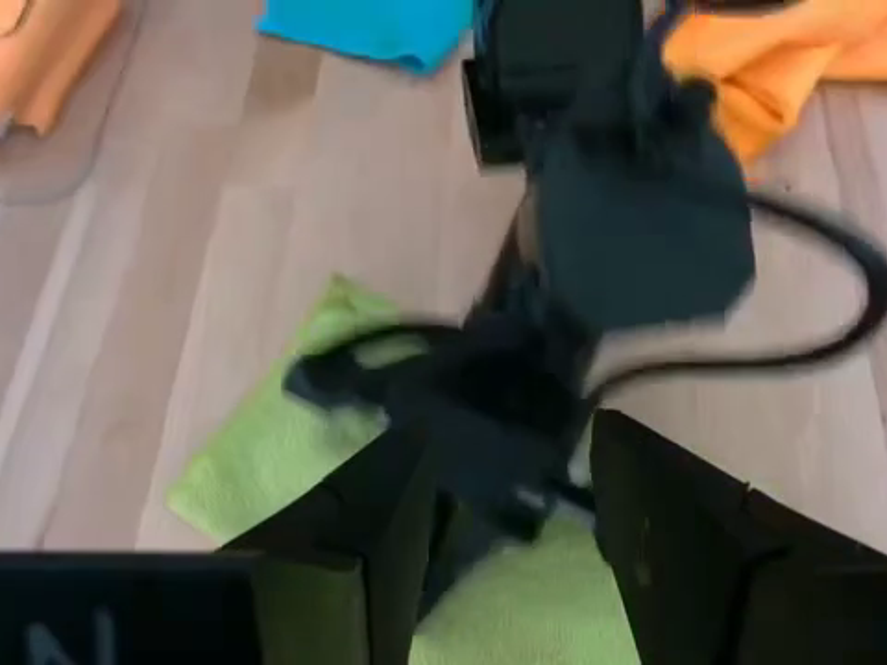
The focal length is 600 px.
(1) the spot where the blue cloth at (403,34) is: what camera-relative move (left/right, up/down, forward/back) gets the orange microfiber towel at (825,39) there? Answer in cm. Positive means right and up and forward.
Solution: (-26.1, +2.6, +4.6)
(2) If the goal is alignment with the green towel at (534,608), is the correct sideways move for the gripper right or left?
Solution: right
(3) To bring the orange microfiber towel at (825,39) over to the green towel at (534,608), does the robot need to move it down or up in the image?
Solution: down
